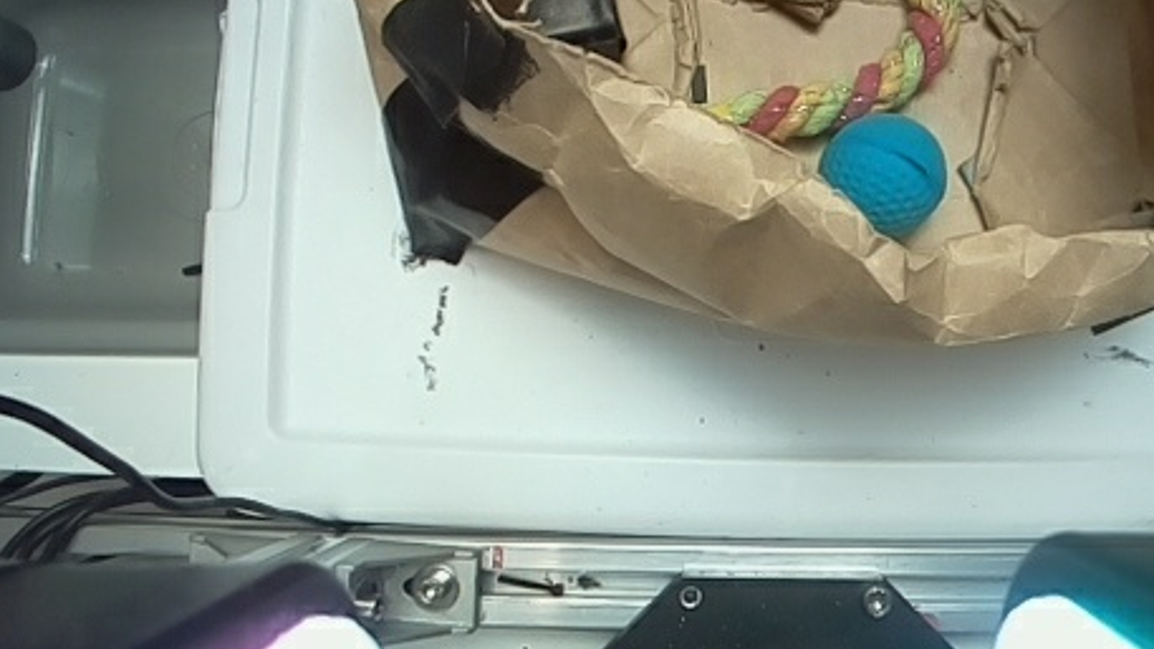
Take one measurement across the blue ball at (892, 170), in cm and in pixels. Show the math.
Real size: about 4.0 cm
Endpoints: (846, 126), (935, 211)
Size in the image = sqrt((935 - 846)^2 + (211 - 126)^2) = 123 px
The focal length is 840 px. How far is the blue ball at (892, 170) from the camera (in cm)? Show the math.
Depth = focal length * real size / size in the image = 840 * 4.0 / 123 = 27.3 cm
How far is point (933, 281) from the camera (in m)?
0.172
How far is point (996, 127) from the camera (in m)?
0.283
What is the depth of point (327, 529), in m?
0.288
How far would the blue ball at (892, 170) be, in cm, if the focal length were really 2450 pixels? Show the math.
Depth = focal length * real size / size in the image = 2450 * 4.0 / 123 = 79.7 cm
